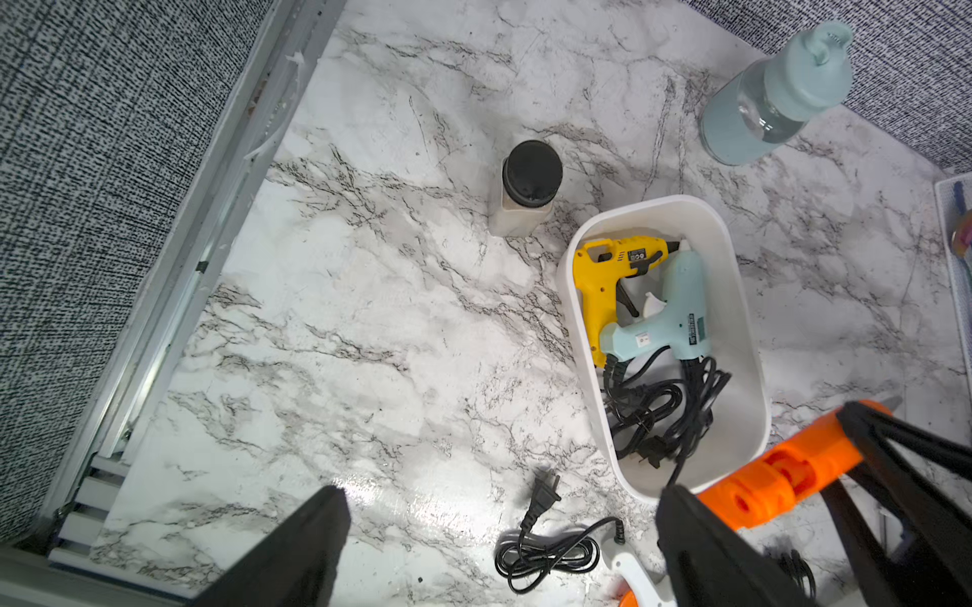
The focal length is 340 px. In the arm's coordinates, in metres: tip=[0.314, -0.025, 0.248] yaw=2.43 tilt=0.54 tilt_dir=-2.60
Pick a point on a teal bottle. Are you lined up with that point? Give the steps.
Teal bottle: at (798, 83)
Where the gripper would land: (451, 376)
Offset right in the image ≈ 0.280 m
Offset up in the image ≈ 0.235 m
Image right, in the arm's axes = (cos(yaw), sin(yaw)) = (cos(2.43), sin(2.43)) = (-0.757, 0.653)
Image up, in the arm's axes = (-sin(yaw), cos(yaw)) = (-0.653, -0.757)
Move = offset right * image right + offset up * image up = 0.280 * (-0.757, 0.653) + 0.235 * (-0.653, -0.757) = (-0.365, 0.005) m
Target = tip + move = (0.314, -0.025) + (-0.365, 0.005) = (-0.051, -0.020) m
Length of the move = sqrt((-0.365)^2 + 0.005^2) = 0.365 m
Lined up (within 0.02 m)? 0.365 >= 0.02, so no
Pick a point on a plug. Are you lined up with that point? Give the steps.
Plug: at (544, 496)
Where the gripper would land: (451, 376)
Offset right in the image ≈ 0.088 m
Offset up in the image ≈ -0.108 m
Image right, in the arm's axes = (cos(yaw), sin(yaw)) = (cos(2.43), sin(2.43)) = (-0.757, 0.653)
Image up, in the arm's axes = (-sin(yaw), cos(yaw)) = (-0.653, -0.757)
Move = offset right * image right + offset up * image up = 0.088 * (-0.757, 0.653) + (-0.108) * (-0.653, -0.757) = (0.004, 0.139) m
Target = tip + move = (0.314, -0.025) + (0.004, 0.139) = (0.318, 0.114) m
Length of the move = sqrt(0.004^2 + 0.139^2) = 0.139 m
Lined up (within 0.02 m)? 0.139 >= 0.02, so no
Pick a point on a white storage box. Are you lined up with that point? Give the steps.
White storage box: at (676, 218)
Where the gripper would land: (451, 376)
Offset right in the image ≈ 0.205 m
Offset up in the image ≈ 0.140 m
Image right, in the arm's axes = (cos(yaw), sin(yaw)) = (cos(2.43), sin(2.43)) = (-0.757, 0.653)
Image up, in the arm's axes = (-sin(yaw), cos(yaw)) = (-0.653, -0.757)
Move = offset right * image right + offset up * image up = 0.205 * (-0.757, 0.653) + 0.140 * (-0.653, -0.757) = (-0.247, 0.028) m
Target = tip + move = (0.314, -0.025) + (-0.247, 0.028) = (0.067, 0.003) m
Length of the move = sqrt((-0.247)^2 + 0.028^2) = 0.249 m
Lined up (within 0.02 m)? 0.249 >= 0.02, so no
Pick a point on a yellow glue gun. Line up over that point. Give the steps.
Yellow glue gun: at (633, 256)
Where the gripper would land: (451, 376)
Offset right in the image ≈ 0.170 m
Offset up in the image ≈ 0.108 m
Image right, in the arm's axes = (cos(yaw), sin(yaw)) = (cos(2.43), sin(2.43)) = (-0.757, 0.653)
Image up, in the arm's axes = (-sin(yaw), cos(yaw)) = (-0.653, -0.757)
Move = offset right * image right + offset up * image up = 0.170 * (-0.757, 0.653) + 0.108 * (-0.653, -0.757) = (-0.199, 0.029) m
Target = tip + move = (0.314, -0.025) + (-0.199, 0.029) = (0.115, 0.004) m
Length of the move = sqrt((-0.199)^2 + 0.029^2) = 0.201 m
Already lined up (within 0.02 m)? 0.201 >= 0.02, so no
